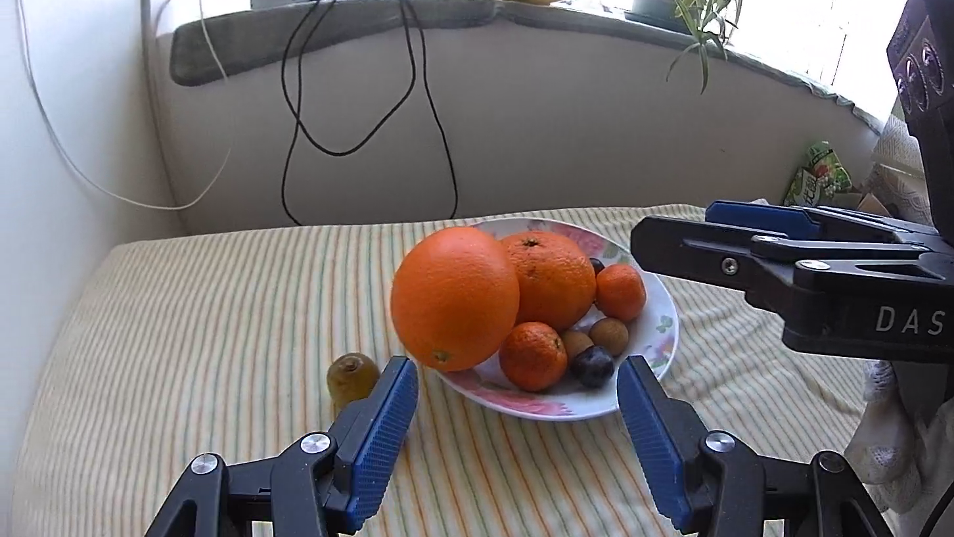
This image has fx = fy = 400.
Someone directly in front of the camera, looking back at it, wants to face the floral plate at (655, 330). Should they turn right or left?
left
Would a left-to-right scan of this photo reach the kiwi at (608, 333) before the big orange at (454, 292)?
no
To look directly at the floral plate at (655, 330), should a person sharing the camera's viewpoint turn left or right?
right
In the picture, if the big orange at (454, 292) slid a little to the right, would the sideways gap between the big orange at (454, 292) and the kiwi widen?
no
